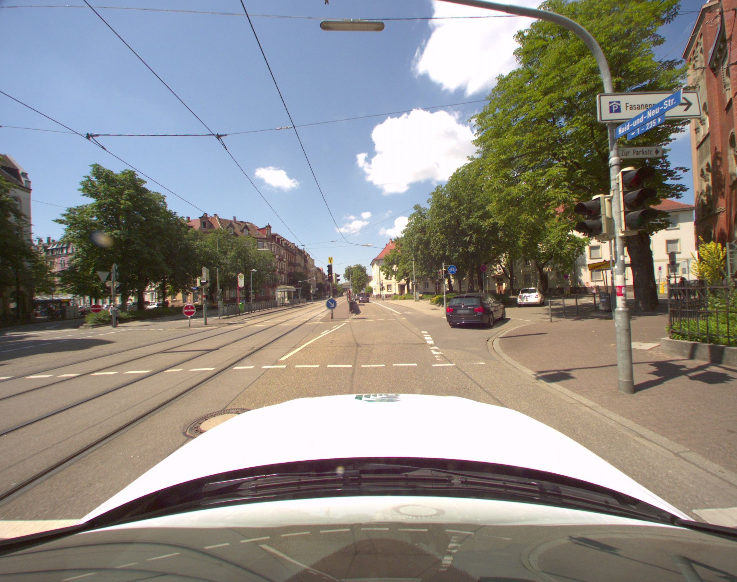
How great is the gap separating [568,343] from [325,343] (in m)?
6.76

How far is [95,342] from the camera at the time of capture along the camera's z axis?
11.3 meters

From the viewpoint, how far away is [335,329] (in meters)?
12.3

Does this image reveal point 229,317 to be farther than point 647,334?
Yes

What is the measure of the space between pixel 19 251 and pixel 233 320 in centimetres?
2036

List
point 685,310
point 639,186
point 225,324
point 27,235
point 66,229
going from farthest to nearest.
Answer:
1. point 27,235
2. point 66,229
3. point 225,324
4. point 685,310
5. point 639,186

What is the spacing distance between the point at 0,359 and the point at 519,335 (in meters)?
16.2

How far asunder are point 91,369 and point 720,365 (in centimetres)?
1248

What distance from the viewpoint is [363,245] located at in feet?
128

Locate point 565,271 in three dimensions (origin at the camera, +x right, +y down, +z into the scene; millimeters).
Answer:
(26080, -2454, 37583)

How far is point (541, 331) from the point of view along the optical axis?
9455 millimetres

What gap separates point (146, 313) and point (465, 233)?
28.5 meters

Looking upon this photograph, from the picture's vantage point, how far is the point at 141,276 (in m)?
25.8

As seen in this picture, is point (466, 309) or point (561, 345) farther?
point (466, 309)

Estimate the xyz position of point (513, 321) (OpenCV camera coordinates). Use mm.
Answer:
(6443, 1466, 12700)

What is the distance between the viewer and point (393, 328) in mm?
11958

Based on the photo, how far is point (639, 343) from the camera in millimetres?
6487

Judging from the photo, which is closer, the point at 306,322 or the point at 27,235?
the point at 306,322

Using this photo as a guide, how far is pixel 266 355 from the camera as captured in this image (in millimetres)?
7029

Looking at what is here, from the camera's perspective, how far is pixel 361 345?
804 centimetres

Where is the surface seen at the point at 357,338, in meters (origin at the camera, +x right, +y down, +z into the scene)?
(-0.55, 1.68, 9.62)

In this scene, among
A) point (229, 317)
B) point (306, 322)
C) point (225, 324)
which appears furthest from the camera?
point (229, 317)

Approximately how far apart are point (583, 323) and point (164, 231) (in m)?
32.7
